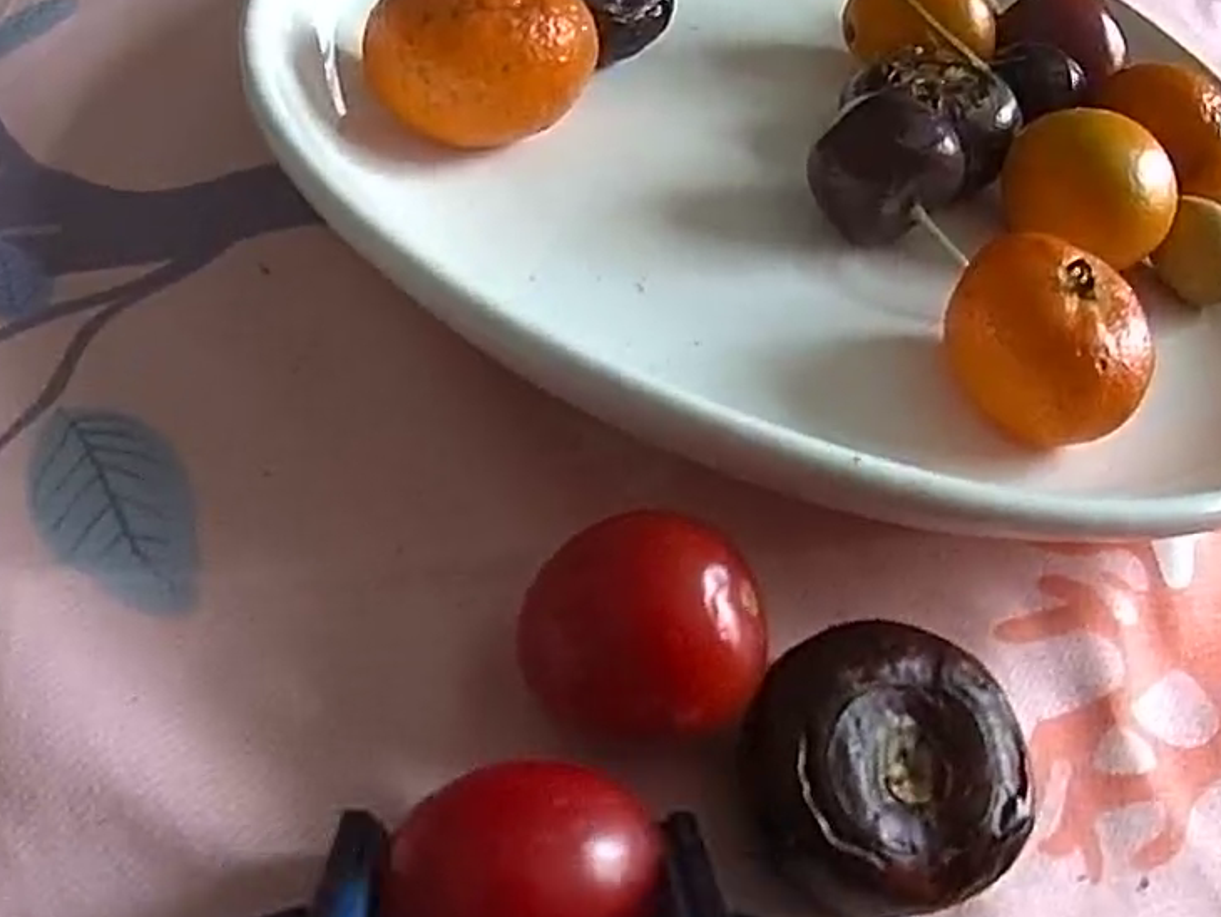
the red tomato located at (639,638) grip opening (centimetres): 3.1
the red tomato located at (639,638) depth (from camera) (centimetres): 11.9
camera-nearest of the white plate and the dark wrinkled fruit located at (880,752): dark wrinkled fruit
